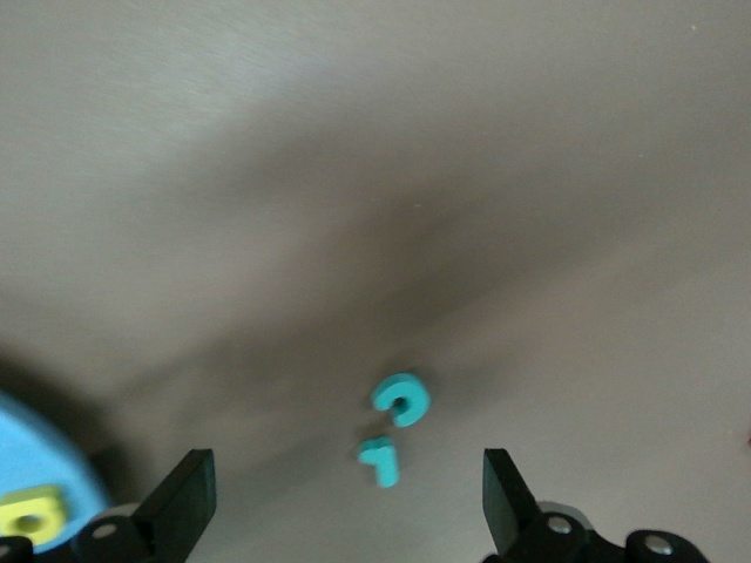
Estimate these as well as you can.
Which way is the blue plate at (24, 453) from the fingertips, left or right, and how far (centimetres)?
Left by 13.8 centimetres.
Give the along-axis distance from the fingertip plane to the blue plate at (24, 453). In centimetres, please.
~2.3 centimetres.
